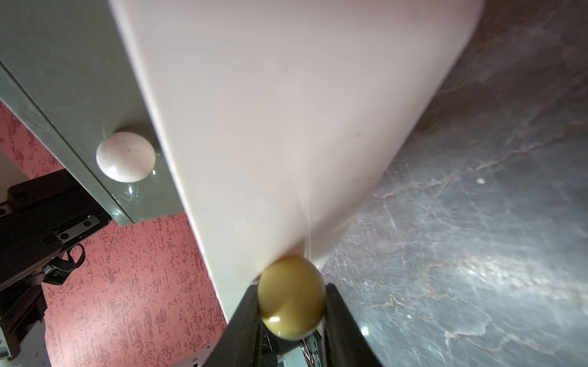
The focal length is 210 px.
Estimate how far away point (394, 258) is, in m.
0.180
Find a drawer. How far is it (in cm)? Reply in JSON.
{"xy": [68, 88], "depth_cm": 10.1}
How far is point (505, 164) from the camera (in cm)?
10.2
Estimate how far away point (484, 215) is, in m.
0.114
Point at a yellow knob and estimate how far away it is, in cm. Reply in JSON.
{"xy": [291, 287], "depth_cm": 8.0}
